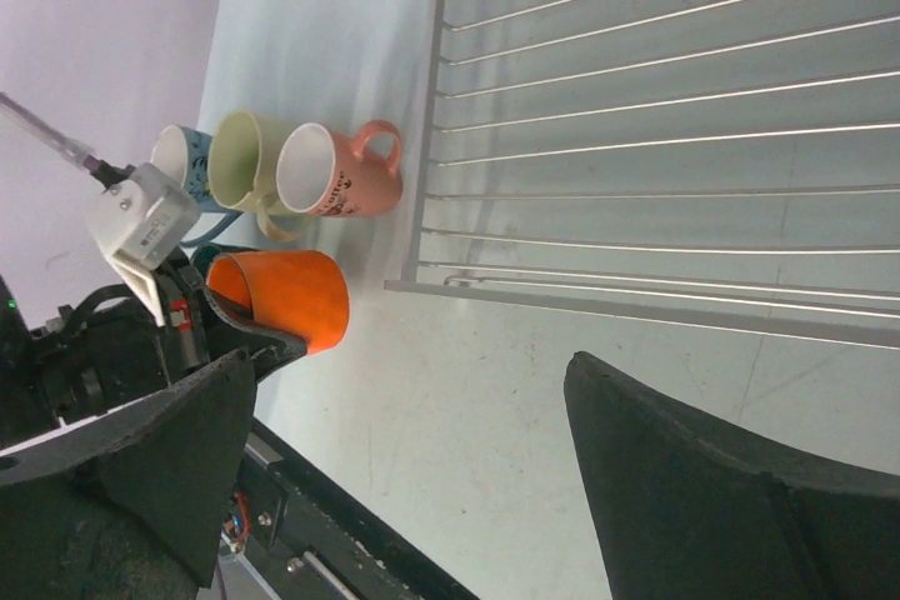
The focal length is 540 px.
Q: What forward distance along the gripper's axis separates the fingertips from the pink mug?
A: around 0.234 m
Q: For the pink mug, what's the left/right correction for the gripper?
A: left 0.054 m
